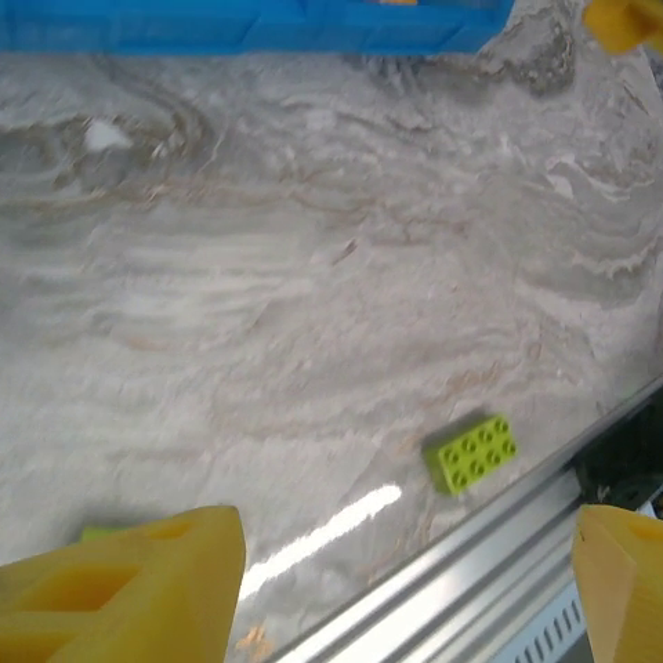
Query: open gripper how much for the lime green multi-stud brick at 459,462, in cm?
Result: around 3.1 centimeters
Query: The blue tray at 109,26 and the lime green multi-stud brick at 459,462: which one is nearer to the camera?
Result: the blue tray
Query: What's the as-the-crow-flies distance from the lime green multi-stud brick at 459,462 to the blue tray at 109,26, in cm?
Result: around 30.4 centimeters
